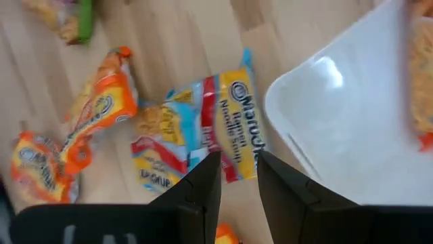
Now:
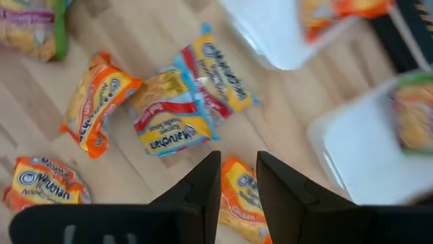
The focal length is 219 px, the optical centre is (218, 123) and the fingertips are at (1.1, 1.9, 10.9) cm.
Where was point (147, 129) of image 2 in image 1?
[140, 155]
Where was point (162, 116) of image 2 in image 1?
[153, 154]
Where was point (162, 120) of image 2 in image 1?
[154, 157]
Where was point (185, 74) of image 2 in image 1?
[186, 122]
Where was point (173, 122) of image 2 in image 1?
[163, 166]
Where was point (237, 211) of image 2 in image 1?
out of view
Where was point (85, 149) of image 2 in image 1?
[64, 160]
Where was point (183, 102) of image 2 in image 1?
[175, 154]
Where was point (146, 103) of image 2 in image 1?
[141, 132]
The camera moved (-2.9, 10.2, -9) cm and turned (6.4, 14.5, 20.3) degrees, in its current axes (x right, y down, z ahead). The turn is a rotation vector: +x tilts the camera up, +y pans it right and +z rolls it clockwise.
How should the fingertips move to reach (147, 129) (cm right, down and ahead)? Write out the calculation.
Same point in image 1: (140, 155)
Lens distortion: small
Corrected for the turn = (140, 155) rotated by (-6.4, -14.5, -20.3) degrees = (92, 226)
Shift in y = 226 - 129 = 97 px
Pixels from centre = 226 - 123 = 103 px
Depth = (focal length × move down - pixels from centre × move ahead) / shift = (219 × 10.2 - 103 × (-9)) / 97 = (2233.8 - (-927)) / 97 = 3160.8 / 97 = 32.6 cm
Right of the camera = (x - centre x) × depth / focal length = (147 - 218) × 32.6 / 219 = -10.6 cm
Down from the camera = (y - centre y) × depth / focal length = (129 - 123) × 32.6 / 219 = 0.9 cm
Offset = (right, down, depth) - fingertips = (-10.6, 0.9, 32.6) - (1.1, 1.9, 10.9) = (-11.7, -1.0, 21.7) cm
Between the fingers? no
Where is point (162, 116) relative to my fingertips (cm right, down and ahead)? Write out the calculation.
Same point in image 1: (153, 154)
Lens distortion: small
Corrected for the turn = (153, 154) rotated by (-6.4, -14.5, -20.3) degrees = (107, 218)
Shift in y = 218 - 116 = 102 px
Pixels from centre = 218 - 123 = 95 px
Depth = (focal length × move down - pixels from centre × move ahead) / shift = (219 × 10.2 - 95 × (-9)) / 102 = (2233.8 - (-855)) / 102 = 3088.8 / 102 = 30.3 cm
Right of the camera = (x - centre x) × depth / focal length = (162 - 218) × 30.3 / 219 = -7.7 cm
Down from the camera = (y - centre y) × depth / focal length = (116 - 123) × 30.3 / 219 = -1.0 cm
Offset = (right, down, depth) - fingertips = (-7.7, -1.0, 30.3) - (1.1, 1.9, 10.9) = (-8.8, -2.9, 19.4) cm
Between the fingers? no
